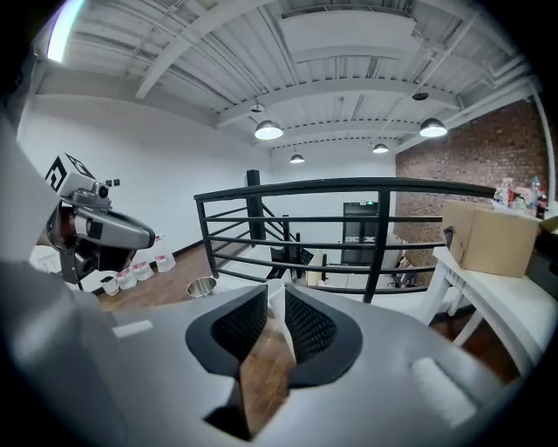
The point at (184, 259) and the point at (278, 271): distance (m)? Roughly is fine. Answer in a sentence. -> It comes to 2.1 meters.
How far does the point at (282, 209) lie from the point of view of this shot (m)? Roughly is fine. Answer in a sentence. -> I'd estimate 6.4 meters.
If you stretched a string from the point at (282, 209) straight to the point at (332, 227), how long would it be (m)? Roughly is fine. Tell me briefly. -> Close to 2.5 meters.
Who is nearer to the camera, the point at (382, 184) or the point at (184, 259)? Tell me briefly. -> The point at (382, 184).
In terms of distance from the camera, does the point at (384, 134) exceed the point at (278, 271)? -> Yes
